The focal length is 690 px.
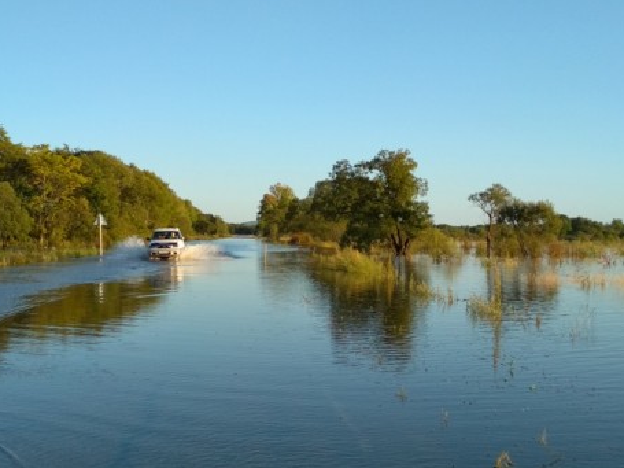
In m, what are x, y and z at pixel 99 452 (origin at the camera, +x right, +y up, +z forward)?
(-2.20, -2.26, 7.07)

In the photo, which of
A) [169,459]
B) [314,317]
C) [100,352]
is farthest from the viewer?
[314,317]

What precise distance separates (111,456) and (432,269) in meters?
32.5

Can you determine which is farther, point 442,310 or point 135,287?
point 135,287

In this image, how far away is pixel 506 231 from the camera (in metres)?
48.7

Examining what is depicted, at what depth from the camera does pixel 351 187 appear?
43125 millimetres

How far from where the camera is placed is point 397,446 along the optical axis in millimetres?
7461

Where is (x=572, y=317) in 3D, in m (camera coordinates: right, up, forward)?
(6.68, -2.15, 18.12)

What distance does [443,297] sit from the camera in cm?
2231

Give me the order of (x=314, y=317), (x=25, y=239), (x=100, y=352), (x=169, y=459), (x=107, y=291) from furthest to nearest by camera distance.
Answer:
(x=25, y=239) → (x=107, y=291) → (x=314, y=317) → (x=100, y=352) → (x=169, y=459)

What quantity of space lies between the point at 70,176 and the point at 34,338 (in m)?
50.9

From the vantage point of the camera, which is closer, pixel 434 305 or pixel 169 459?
pixel 169 459

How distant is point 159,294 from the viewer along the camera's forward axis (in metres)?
24.4

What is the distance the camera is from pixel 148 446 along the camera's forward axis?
287 inches

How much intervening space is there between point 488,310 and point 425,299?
416cm

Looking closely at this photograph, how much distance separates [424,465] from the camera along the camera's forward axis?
6.89m

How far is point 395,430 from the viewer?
8.07m

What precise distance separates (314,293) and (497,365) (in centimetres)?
1390

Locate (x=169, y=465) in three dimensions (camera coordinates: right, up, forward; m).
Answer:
(-1.40, -2.27, 6.71)

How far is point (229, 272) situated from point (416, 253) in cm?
2136

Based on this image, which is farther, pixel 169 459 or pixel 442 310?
pixel 442 310

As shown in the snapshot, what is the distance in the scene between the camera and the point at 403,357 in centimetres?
1259

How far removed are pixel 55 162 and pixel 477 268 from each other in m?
39.6
